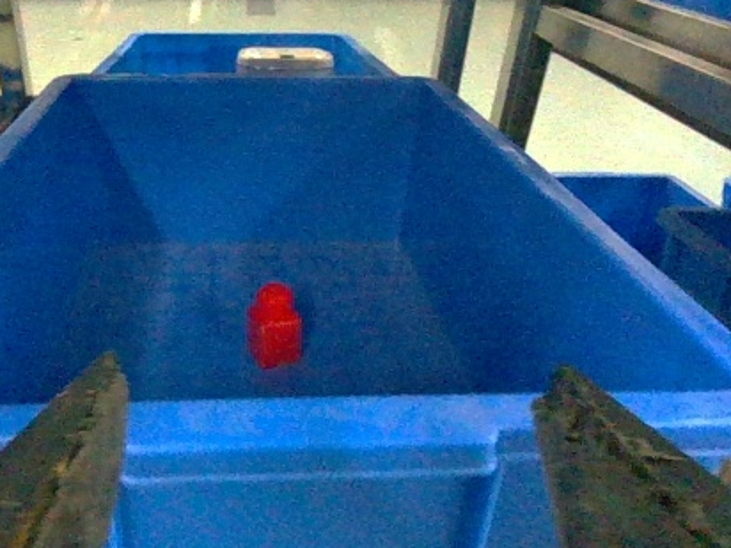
the red block at (274, 325) along-axis offset from the gripper tips: 33.1 cm
fingertip-to-red block at (274, 325) lateral offset: 0.8 cm to the left
